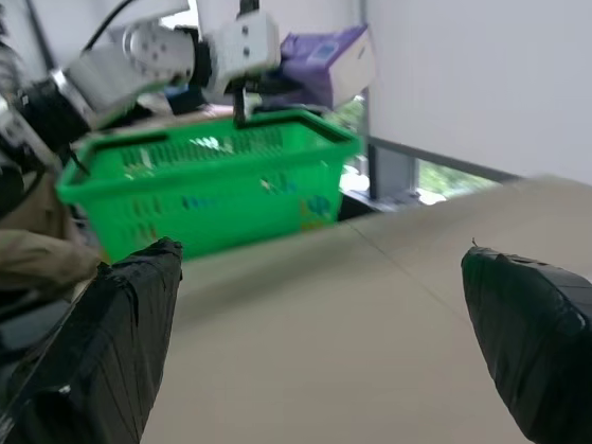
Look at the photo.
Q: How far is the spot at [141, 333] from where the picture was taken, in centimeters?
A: Around 7.2 centimeters.
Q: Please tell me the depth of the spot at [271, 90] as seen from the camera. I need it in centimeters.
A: Close to 39.6 centimeters.
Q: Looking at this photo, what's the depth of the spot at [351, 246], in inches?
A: 20.6 inches from the camera.
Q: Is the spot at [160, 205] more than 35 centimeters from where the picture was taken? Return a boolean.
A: True
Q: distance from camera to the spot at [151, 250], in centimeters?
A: The spot at [151, 250] sits about 9.1 centimeters away.
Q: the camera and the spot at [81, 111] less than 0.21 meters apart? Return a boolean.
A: False
